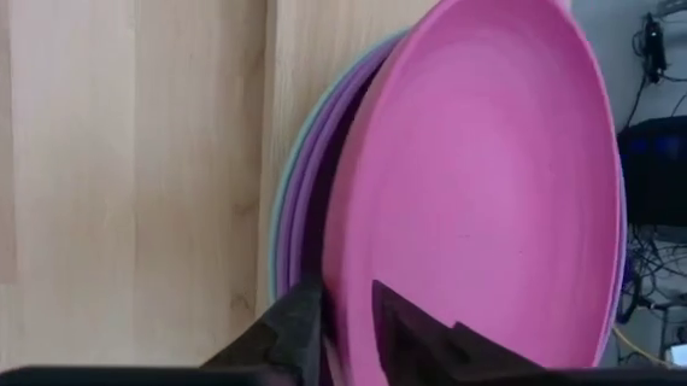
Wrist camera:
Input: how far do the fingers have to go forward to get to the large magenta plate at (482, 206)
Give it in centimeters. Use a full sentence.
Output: The along-axis distance from the fingertips to the large magenta plate at (482, 206) works out to 6.5 cm.
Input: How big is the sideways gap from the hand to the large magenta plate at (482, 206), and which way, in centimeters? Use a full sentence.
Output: The TCP must translate sideways to align with the large magenta plate at (482, 206), by 6.7 cm right.
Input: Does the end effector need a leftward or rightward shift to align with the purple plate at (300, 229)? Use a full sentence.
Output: To bring the tool in line with the purple plate at (300, 229), nudge it left.
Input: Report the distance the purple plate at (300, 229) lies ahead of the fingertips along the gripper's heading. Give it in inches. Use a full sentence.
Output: Measured along the approach axis, the fingertips are short of the purple plate at (300, 229) by 0.4 in.
